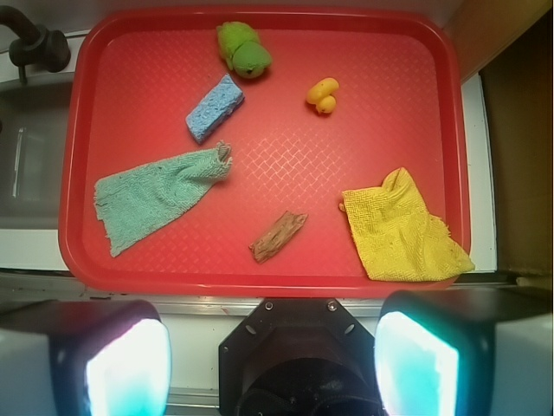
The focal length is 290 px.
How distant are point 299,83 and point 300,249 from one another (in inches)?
7.07

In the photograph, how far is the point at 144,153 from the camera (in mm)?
307

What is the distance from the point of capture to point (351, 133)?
11.95 inches

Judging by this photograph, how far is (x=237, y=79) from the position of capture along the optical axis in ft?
1.022

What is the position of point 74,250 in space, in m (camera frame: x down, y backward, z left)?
(0.040, -0.288, 0.197)

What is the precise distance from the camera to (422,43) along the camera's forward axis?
0.310m

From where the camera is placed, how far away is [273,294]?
0.280 m

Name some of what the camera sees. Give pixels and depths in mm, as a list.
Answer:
- wood chip (279, 236): 284 mm

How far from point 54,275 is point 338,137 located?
0.346m

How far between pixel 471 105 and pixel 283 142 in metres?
0.221

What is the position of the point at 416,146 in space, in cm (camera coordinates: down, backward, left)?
(-7.1, -30.0, -16.5)

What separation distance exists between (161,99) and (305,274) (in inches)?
9.69

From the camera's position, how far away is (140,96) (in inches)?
12.33

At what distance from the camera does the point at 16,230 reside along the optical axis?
1.000ft

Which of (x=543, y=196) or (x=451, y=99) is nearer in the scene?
(x=543, y=196)

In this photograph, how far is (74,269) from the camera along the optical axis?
28.3 centimetres
